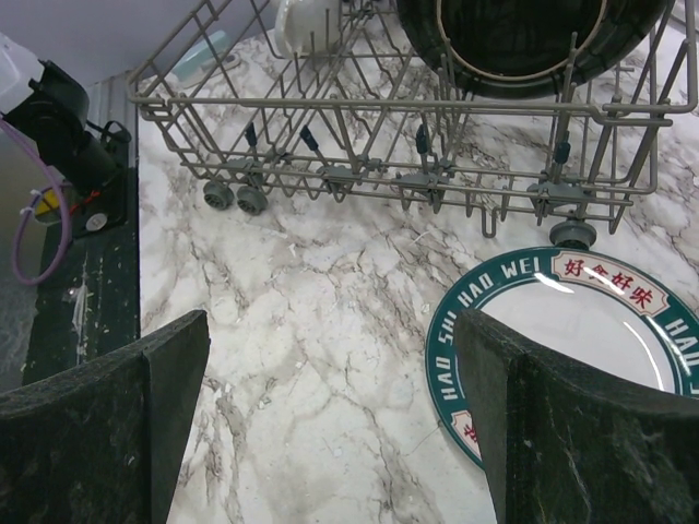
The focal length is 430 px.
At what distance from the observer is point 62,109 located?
480 mm

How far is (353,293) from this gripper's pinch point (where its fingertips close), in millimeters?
261

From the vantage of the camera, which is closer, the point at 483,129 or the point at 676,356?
the point at 676,356

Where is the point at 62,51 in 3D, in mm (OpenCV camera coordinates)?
(-483, -355, 711)

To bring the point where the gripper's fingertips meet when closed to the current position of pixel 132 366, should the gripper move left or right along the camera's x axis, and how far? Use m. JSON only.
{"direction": "left", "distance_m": 0.042}

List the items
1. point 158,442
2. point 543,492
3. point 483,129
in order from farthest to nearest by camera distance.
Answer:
point 483,129 > point 158,442 > point 543,492

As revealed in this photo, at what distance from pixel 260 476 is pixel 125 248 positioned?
326 mm

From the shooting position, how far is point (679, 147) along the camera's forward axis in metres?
0.42

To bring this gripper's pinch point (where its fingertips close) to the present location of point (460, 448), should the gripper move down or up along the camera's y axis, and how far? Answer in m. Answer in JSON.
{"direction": "down", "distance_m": 0.108}

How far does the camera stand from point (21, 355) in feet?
1.49

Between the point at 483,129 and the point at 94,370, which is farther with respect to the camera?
the point at 483,129

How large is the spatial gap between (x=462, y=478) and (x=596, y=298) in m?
0.18

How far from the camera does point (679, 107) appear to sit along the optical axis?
0.780 feet

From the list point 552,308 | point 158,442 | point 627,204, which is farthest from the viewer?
point 552,308

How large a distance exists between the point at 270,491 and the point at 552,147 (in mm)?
425

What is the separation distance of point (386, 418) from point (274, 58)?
1.924 feet

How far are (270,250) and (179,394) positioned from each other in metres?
0.35

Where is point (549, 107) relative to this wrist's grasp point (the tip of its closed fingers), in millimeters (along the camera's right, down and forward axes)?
(129, -115, 114)

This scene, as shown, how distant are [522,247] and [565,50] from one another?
0.18 meters

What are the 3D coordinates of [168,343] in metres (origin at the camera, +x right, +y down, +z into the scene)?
(-0.049, 0.021, 0.114)

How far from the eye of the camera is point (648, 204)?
39.4 cm

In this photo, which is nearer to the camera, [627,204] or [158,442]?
[158,442]

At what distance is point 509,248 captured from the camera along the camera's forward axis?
40.0 cm

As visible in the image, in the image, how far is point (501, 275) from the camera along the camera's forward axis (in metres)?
0.37

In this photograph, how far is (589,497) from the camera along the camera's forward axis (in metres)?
0.07

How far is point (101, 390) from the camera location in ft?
0.27

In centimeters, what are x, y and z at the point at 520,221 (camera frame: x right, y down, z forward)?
(16.3, -4.2, 41.4)
